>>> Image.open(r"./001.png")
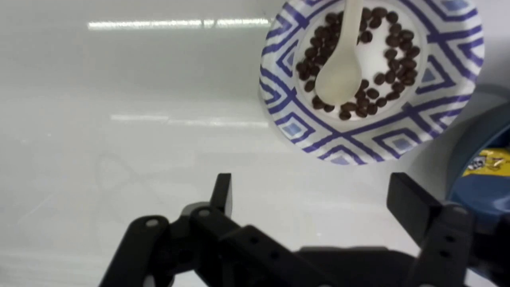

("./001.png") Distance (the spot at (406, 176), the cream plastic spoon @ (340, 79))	11 cm
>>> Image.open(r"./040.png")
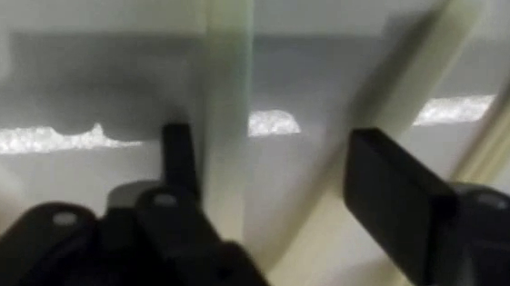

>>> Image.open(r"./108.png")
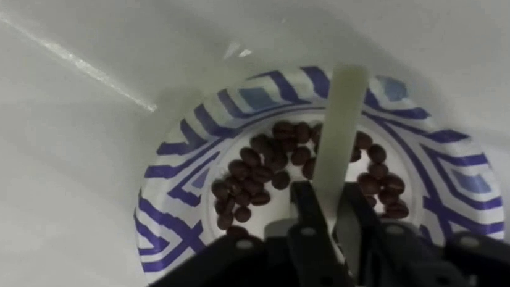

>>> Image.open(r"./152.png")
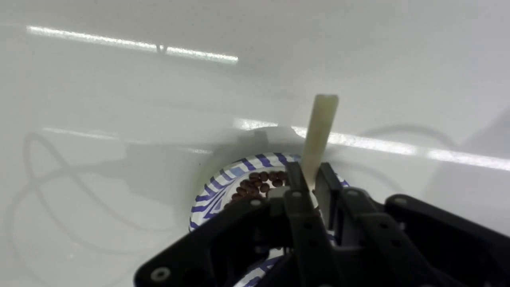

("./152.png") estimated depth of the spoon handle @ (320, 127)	15 cm
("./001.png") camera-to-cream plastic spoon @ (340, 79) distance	24 cm
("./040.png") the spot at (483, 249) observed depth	11 cm
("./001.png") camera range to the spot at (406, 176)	15 cm
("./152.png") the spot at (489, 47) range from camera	23 cm
